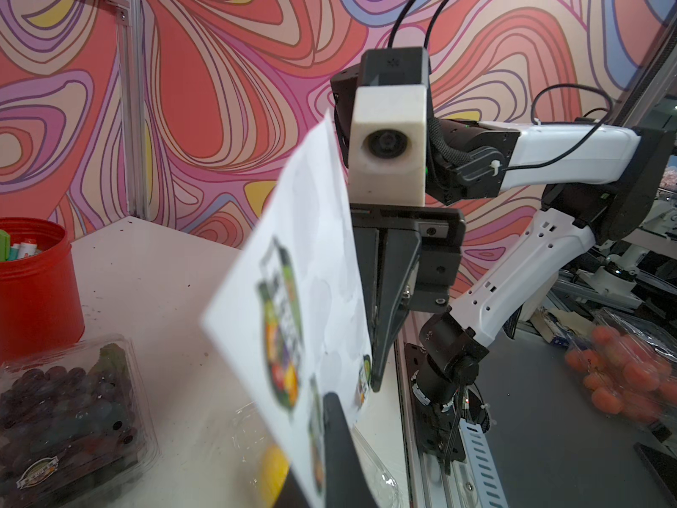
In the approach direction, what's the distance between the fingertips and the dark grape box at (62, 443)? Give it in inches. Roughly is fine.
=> around 4 inches
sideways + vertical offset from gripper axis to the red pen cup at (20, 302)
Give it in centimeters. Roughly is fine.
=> 36 centimeters to the left / 12 centimeters down
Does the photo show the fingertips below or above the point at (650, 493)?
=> above
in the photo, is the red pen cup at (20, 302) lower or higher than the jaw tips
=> higher
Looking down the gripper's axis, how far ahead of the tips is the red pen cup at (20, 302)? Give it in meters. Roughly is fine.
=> around 0.21 meters
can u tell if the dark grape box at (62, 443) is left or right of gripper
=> left
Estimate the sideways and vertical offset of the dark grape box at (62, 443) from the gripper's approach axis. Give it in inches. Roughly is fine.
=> 9 inches to the left / 7 inches down
